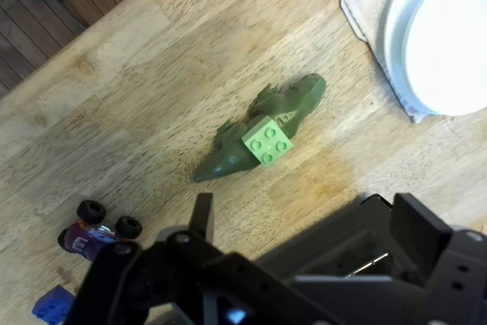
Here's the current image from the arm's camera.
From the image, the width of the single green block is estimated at 1.3 inches.
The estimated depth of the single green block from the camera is 11.3 inches.
